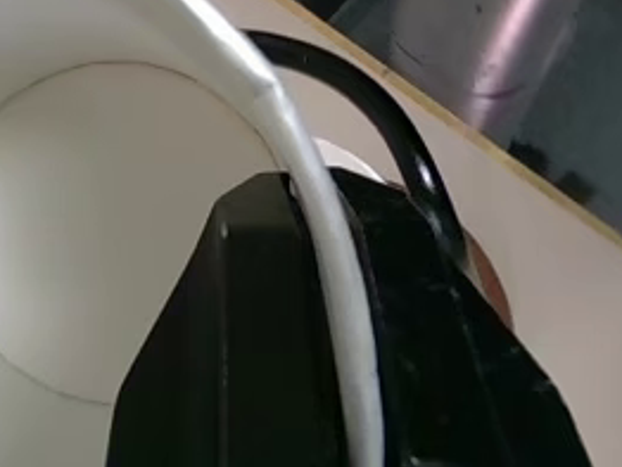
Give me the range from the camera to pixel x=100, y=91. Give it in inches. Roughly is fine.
Around 5 inches.
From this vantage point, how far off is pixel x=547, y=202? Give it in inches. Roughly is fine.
Somewhere near 11 inches.
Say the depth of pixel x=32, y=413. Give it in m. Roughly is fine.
I'd say 0.13 meters.
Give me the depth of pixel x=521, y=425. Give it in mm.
It's 65 millimeters away.
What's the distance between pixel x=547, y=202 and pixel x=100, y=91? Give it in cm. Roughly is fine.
Best guess: 19 centimeters.
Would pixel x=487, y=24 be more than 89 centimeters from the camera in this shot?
No
